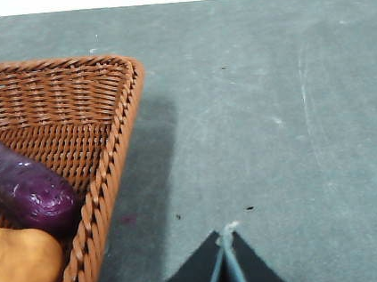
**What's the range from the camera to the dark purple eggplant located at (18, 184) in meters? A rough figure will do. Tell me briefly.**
Close to 0.25 metres.

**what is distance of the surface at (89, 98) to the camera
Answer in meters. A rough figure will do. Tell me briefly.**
Roughly 0.38 metres from the viewpoint.

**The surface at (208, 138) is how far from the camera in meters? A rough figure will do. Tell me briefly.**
Approximately 0.37 metres.

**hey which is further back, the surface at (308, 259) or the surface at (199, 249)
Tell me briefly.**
I'd go with the surface at (308, 259).

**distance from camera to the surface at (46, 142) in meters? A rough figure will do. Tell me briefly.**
Maybe 0.37 metres.

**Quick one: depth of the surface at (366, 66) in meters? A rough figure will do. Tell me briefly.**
Its depth is about 0.45 metres.

